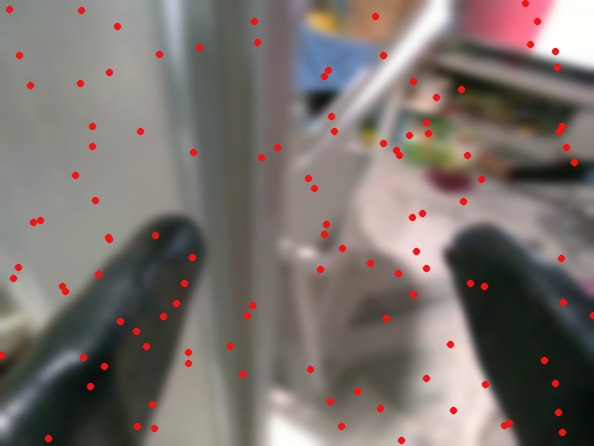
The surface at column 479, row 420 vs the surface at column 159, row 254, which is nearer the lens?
the surface at column 159, row 254
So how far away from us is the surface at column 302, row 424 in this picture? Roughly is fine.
approx. 80 centimetres
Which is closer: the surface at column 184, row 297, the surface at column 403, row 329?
the surface at column 184, row 297
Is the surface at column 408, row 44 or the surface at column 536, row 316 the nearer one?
the surface at column 536, row 316
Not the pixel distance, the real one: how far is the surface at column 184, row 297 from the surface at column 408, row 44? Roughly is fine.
approx. 41 centimetres
